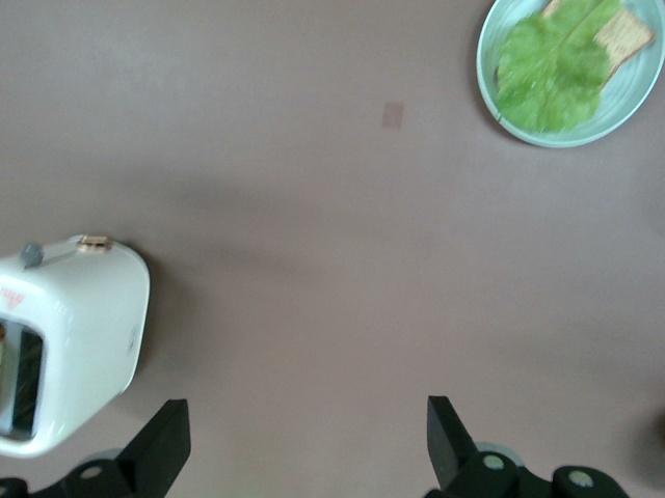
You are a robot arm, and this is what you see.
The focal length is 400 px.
**Question:** Find a white toaster. Give the pixel, then the depth in centimetres.
**Answer:** column 73, row 342, 42 cm

**Question:** Quick one: depth of the pale-green plate? (in centimetres) Round it.
**Answer:** ~45 cm.

